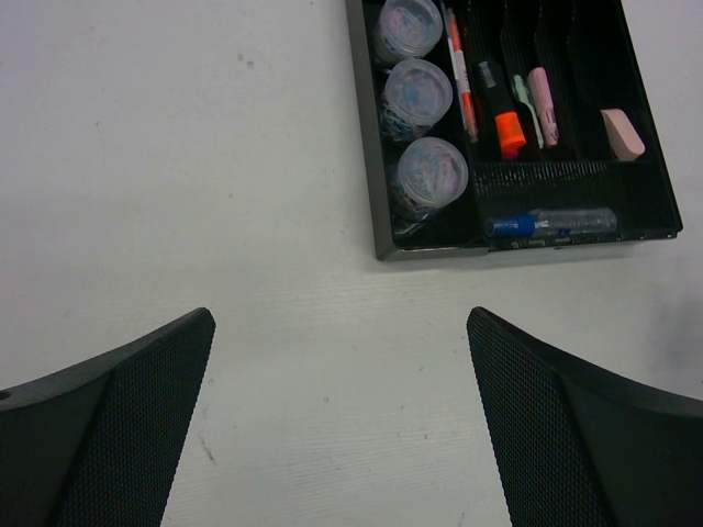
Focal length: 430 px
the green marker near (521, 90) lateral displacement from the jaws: 18 cm right
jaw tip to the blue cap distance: 29 cm
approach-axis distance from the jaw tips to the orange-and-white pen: 36 cm
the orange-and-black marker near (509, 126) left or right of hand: Right
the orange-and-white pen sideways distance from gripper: 12 cm right
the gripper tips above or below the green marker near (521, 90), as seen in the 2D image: Below
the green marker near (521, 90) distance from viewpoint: 44 cm
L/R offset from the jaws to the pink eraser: 28 cm right
